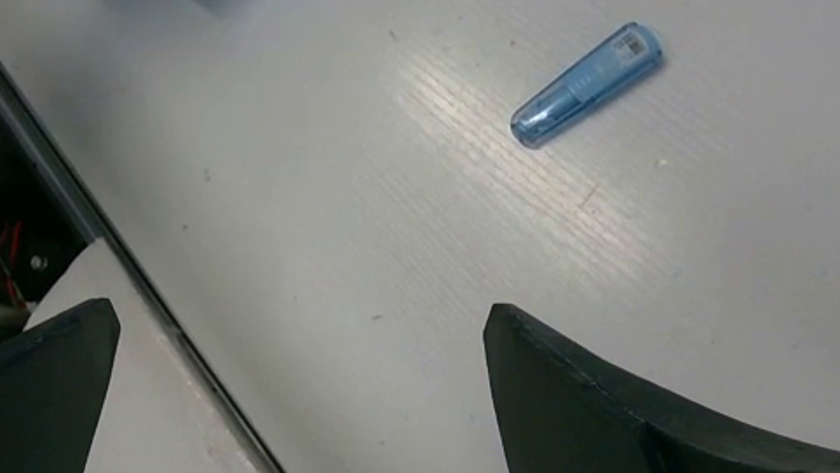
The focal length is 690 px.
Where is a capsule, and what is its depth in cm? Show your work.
Pixel: (588, 84)
Endpoints: (571, 67), (599, 105)
Size in pixels = √((599 - 571)² + (105 - 67)²) = 47 px
Physical size ≈ 2.6 cm
Depth = focal length · physical size / size in pixels = 690 · 2.6 / 47 = 38.2 cm
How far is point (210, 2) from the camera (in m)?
0.512
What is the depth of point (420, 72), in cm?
42.3
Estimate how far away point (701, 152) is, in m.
0.344
